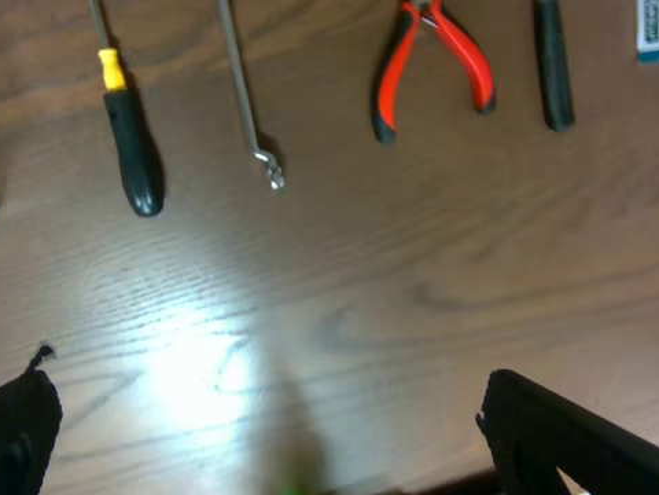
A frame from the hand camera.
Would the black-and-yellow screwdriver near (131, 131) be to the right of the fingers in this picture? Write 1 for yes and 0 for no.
0

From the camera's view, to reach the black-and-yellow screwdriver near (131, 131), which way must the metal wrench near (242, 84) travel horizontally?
left

